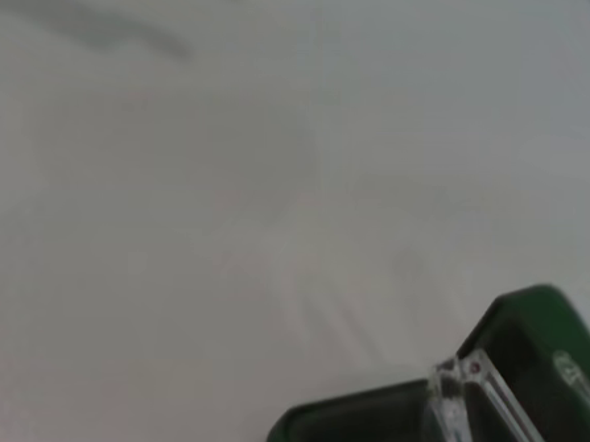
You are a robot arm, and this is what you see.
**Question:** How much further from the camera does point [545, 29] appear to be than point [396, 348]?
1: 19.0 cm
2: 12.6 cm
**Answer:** 1

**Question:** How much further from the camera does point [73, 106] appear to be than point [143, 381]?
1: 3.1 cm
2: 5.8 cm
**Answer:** 2

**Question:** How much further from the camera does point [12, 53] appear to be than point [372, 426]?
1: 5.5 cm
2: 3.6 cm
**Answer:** 1

